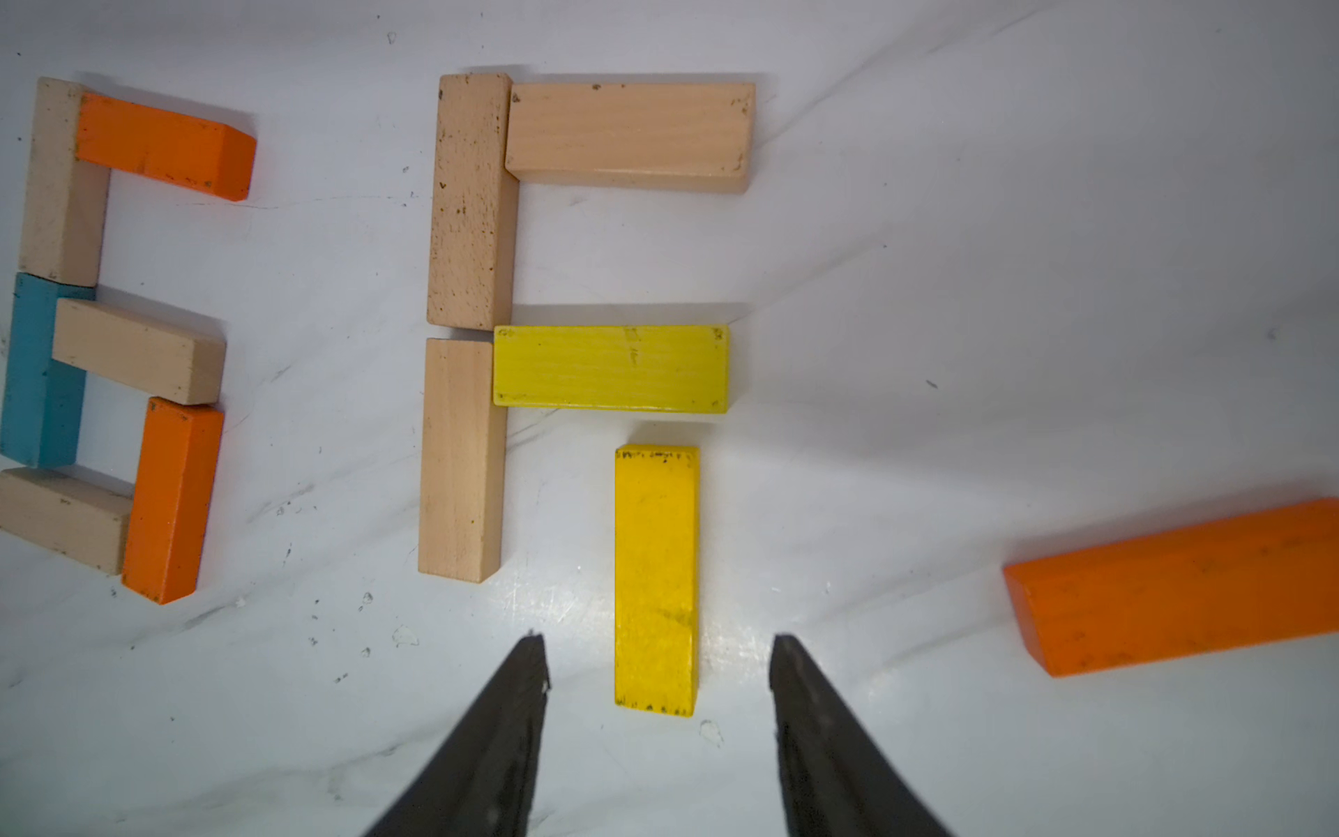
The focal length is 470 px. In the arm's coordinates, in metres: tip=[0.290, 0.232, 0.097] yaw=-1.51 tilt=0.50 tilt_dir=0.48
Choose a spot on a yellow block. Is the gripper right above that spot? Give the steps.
Yellow block: at (656, 572)
Going straight down, the gripper lands at: (700, 552)
Error right in the image ≈ -0.015 m
Error up in the image ≈ -0.007 m
Image right, in the arm's axes = (cos(yaw), sin(yaw)) = (cos(-1.51), sin(-1.51)) = (0.061, -0.998)
Image up, in the arm's axes = (-sin(yaw), cos(yaw)) = (0.998, 0.061)
Move = error right × image right + error up × image up = -0.015 × (0.061, -0.998) + (-0.007) × (0.998, 0.061) = (-0.008, 0.015) m
New position = tip + move = (0.290, 0.232) + (-0.008, 0.015) = (0.282, 0.247) m
Distance to move = √((-0.008)² + 0.015²) = 0.017 m
Lined up (within 0.02 m)? 0.017 < 0.02, so yes
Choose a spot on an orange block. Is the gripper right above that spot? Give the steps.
Orange block: at (1174, 586)
Going straight down, the gripper lands at: (700, 552)
Error right in the image ≈ 0.138 m
Error up in the image ≈ 0.002 m
Image right, in the arm's axes = (cos(yaw), sin(yaw)) = (cos(-1.51), sin(-1.51)) = (0.061, -0.998)
Image up, in the arm's axes = (-sin(yaw), cos(yaw)) = (0.998, 0.061)
Move = error right × image right + error up × image up = 0.138 × (0.061, -0.998) + 0.002 × (0.998, 0.061) = (0.010, -0.138) m
New position = tip + move = (0.290, 0.232) + (0.010, -0.138) = (0.300, 0.094) m
Distance to move = √(0.010² + (-0.138)²) = 0.138 m
Lined up (within 0.02 m)? 0.138 ≥ 0.02, so no
